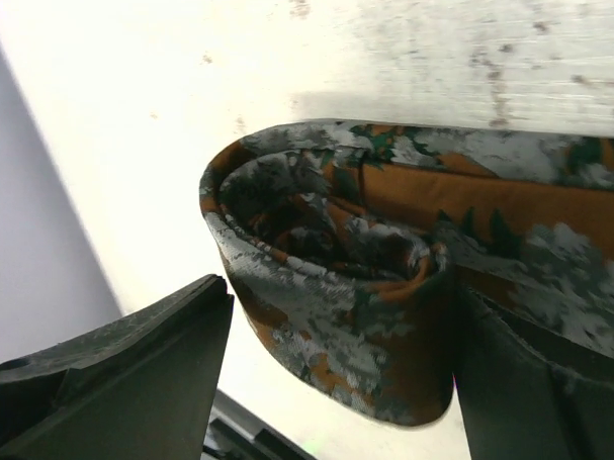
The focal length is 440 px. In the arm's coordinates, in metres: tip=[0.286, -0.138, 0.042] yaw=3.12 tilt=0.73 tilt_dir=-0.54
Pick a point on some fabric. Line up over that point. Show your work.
Fabric: pixel (384, 224)
Where the gripper would land: (333, 284)
Gap right in the picture ≈ 0.013 m
Gap up in the picture ≈ 0.024 m
Picture right, in the arm's axes = (cos(yaw), sin(yaw)) = (cos(3.12), sin(3.12)) = (-1.000, 0.022)
Picture up, in the arm's axes = (-sin(yaw), cos(yaw)) = (-0.022, -1.000)
Move = gap right * picture right + gap up * picture up = 0.013 * (-1.000, 0.022) + 0.024 * (-0.022, -1.000) = (-0.014, -0.024) m
New position = tip + move = (0.286, -0.138) + (-0.014, -0.024) = (0.272, -0.162) m
Distance to move = sqrt((-0.014)^2 + (-0.024)^2) = 0.028 m
Lined up before the move (within 0.02 m)? 0.028 >= 0.02, so no
